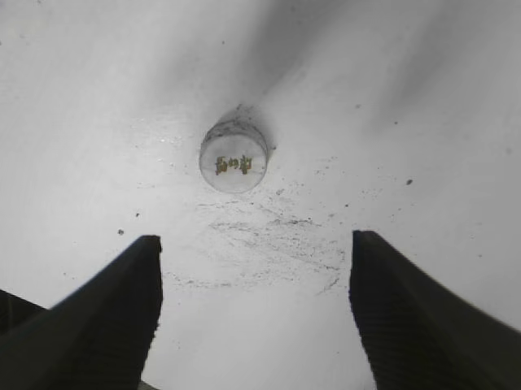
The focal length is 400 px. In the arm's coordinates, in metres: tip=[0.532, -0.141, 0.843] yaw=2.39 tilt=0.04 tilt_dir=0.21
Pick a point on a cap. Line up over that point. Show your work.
Cap: at (234, 158)
Spot straight below the gripper: (259, 181)
Gap right in the image ≈ -0.011 m
Gap up in the image ≈ 0.012 m
Image right, in the arm's axes = (cos(yaw), sin(yaw)) = (cos(2.39), sin(2.39)) = (-0.731, 0.683)
Image up, in the arm's axes = (-sin(yaw), cos(yaw)) = (-0.683, -0.731)
Move = gap right × image right + gap up × image up = -0.011 × (-0.731, 0.683) + 0.012 × (-0.683, -0.731) = (0.000, -0.016) m
Goal = tip + move = (0.532, -0.141) + (0.000, -0.016) = (0.532, -0.157) m
Distance to move = √(0.000² + (-0.016)²) = 0.016 m
Lined up to begin with (within 0.02 m)? 0.016 < 0.02, so yes
